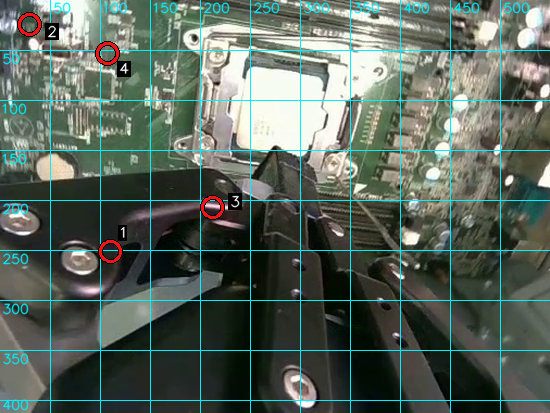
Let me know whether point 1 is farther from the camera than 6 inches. No
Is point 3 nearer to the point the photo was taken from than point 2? Yes
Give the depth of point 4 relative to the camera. 8.2 inches
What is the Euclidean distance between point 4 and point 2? 1.5 inches
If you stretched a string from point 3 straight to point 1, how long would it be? 1.4 inches
